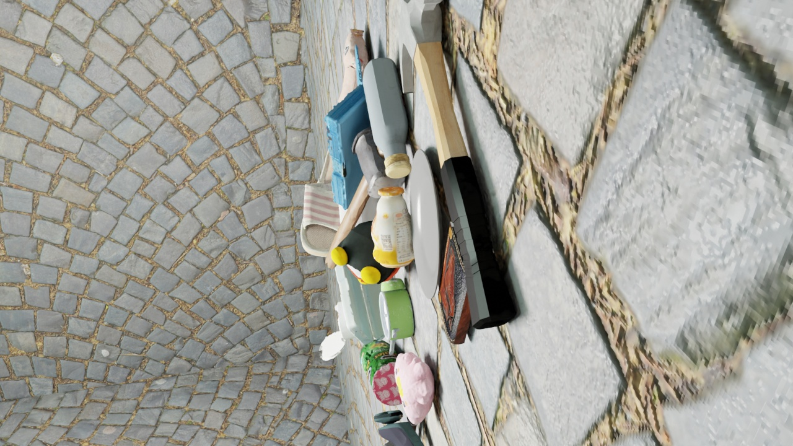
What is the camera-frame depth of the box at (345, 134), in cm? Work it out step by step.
Edge pixels: (357, 48), (343, 209)
True size across the line of sight: about 26.7 cm
Apparent size = sqrt((357 - 343)^2 + (209 - 48)^2) = 162 px
Focal length: about 570 px
Distance = focal length * true size / apparent size = 570 * 26.7 / 162 = 93.9 cm
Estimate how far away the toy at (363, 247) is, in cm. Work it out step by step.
Edge pixels: (355, 226), (386, 280)
True size across the line of sight: about 9.8 cm
Apparent size = sqrt((386 - 355)^2 + (280 - 226)^2) = 62 px
Distance = focal length * true size / apparent size = 570 * 9.8 / 62 = 90.1 cm
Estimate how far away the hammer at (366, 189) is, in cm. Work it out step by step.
Edge pixels: (363, 129), (339, 243)
True size across the line of sight: about 19.1 cm
Apparent size = sqrt((363 - 339)^2 + (243 - 129)^2) = 116 px
Distance = focal length * true size / apparent size = 570 * 19.1 / 116 = 93.9 cm
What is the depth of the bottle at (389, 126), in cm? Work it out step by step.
Edge pixels: (376, 58), (401, 178)
True size across the line of sight: about 16.7 cm
Apparent size = sqrt((401 - 376)^2 + (178 - 58)^2) = 123 px
Distance = focal length * true size / apparent size = 570 * 16.7 / 123 = 77.4 cm
